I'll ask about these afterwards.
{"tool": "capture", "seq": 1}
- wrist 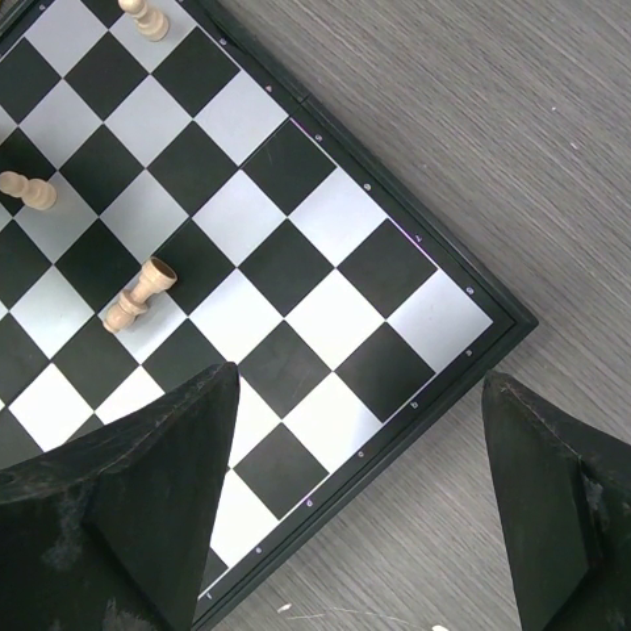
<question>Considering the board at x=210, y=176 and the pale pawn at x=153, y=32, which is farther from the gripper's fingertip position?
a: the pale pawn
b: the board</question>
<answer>a</answer>
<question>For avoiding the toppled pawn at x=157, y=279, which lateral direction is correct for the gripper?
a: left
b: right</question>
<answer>b</answer>
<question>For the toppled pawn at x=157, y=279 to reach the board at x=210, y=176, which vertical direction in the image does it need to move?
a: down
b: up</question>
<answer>b</answer>
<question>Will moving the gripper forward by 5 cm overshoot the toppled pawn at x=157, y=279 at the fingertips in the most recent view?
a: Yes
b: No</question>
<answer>b</answer>
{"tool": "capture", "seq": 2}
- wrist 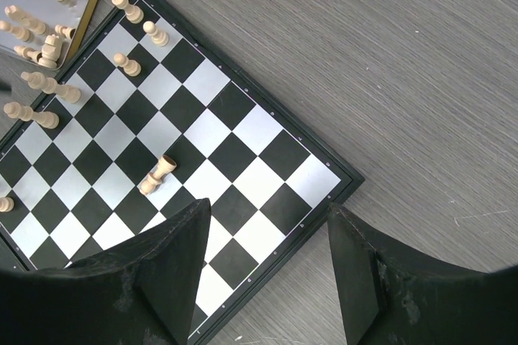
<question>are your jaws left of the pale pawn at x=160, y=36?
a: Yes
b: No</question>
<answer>b</answer>
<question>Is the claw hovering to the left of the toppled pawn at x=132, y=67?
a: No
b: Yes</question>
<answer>a</answer>
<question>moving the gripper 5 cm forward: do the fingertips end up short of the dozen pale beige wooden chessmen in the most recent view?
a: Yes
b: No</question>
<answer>a</answer>
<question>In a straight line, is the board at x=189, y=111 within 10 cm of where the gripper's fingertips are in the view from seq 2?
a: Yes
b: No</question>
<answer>b</answer>
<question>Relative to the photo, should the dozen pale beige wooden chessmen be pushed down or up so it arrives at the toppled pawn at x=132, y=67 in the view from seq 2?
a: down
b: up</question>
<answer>b</answer>
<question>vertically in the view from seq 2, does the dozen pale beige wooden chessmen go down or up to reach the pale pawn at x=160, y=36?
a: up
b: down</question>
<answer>a</answer>
